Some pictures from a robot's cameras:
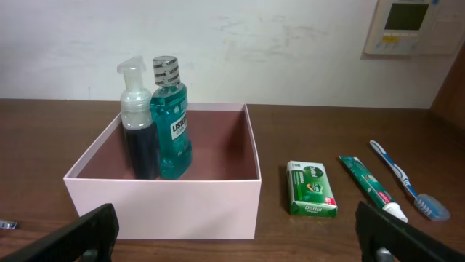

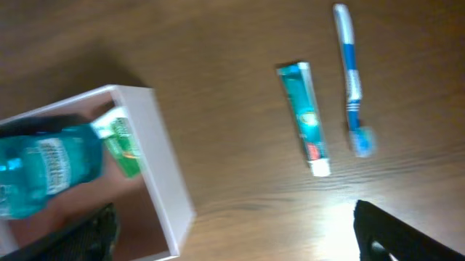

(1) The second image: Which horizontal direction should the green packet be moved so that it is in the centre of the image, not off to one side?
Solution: right
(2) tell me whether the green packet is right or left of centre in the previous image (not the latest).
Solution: right
